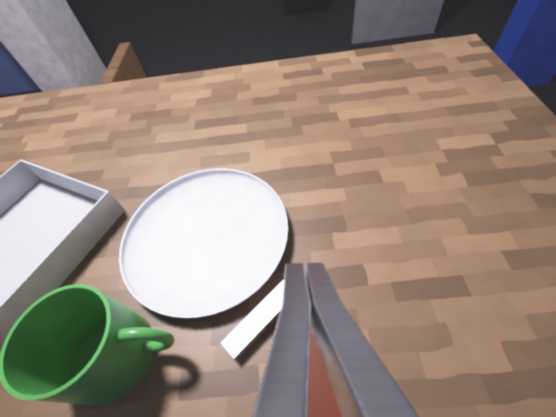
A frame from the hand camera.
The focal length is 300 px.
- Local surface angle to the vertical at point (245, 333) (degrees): 90
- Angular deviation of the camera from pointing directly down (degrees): 36
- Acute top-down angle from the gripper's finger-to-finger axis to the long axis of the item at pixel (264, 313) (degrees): 44
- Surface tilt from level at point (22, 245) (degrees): 0
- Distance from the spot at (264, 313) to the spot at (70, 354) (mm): 200
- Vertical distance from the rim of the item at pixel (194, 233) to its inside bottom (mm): 15
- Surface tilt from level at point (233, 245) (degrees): 0
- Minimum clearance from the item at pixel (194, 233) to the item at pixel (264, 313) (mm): 12
